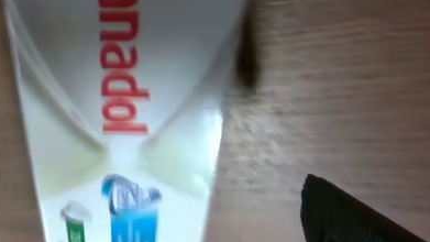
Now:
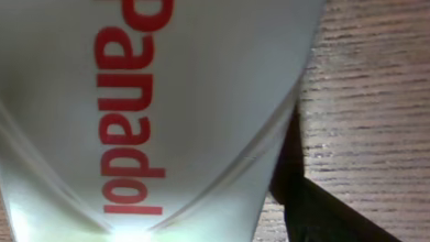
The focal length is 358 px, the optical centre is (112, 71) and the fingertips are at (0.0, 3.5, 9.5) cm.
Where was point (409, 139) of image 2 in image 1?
[341, 85]
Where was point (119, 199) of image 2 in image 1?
[114, 119]
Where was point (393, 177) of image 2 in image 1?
[332, 120]
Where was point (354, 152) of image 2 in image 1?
[301, 98]
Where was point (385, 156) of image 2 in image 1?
[324, 101]
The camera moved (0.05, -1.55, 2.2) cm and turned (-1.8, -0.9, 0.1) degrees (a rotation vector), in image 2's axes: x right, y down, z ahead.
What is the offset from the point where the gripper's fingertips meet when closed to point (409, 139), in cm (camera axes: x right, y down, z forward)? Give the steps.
In image 1: (341, 85)
Lens distortion: small
Without the rotation = (341, 85) rotated by (1.8, 0.9, -0.1) degrees = (349, 73)
Disparity in y = 73 − 139 = -66 px
Pixels from centre = 73 − 71 = 2 px
Depth = (focal length × move down − pixels from centre × move ahead) ÷ disparity = (358 × (-1.55) − 2 × 2.2) ÷ (-66) = (-554.9 − 4.4) ÷ (-66) = -559.3 ÷ (-66) = 8.5 cm
Right of the camera = (x − centre x) × depth ÷ focal length = (409 − 112) × 8.5 ÷ 358 = 7.1 cm
Down from the camera = (y − centre y) × depth ÷ focal length = (139 − 71) × 8.5 ÷ 358 = 1.6 cm
From the fingertips = (right, down, depth) − fingertips = (7.1, 1.6, 8.5) − (0.0, 3.5, 9.5) = (7.1, -1.9, -1.0) cm
Would closing now pinch that exact spot? no
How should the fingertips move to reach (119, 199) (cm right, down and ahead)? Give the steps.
In image 1: (114, 119)
Lens distortion: small
Without the rotation = (114, 119) rotated by (1.8, 0.9, -0.1) degrees = (120, 108)
Disparity in y = 108 − 199 = -91 px
Pixels from centre = 108 − 71 = 37 px
Depth = (focal length × move down − pixels from centre × move ahead) ÷ disparity = (358 × (-1.55) − 37 × 2.2) ÷ (-91) = (-554.9 − 81.4) ÷ (-91) = -636.3 ÷ (-91) = 7.0 cm
Right of the camera = (x − centre x) × depth ÷ focal length = (119 − 112) × 7.0 ÷ 358 = 0.1 cm
Down from the camera = (y − centre y) × depth ÷ focal length = (199 − 71) × 7.0 ÷ 358 = 2.5 cm
From the fingertips = (right, down, depth) − fingertips = (0.1, 2.5, 7.0) − (0.0, 3.5, 9.5) = (0.1, -1.0, -2.5) cm
Would closing now pinch that exact spot? no
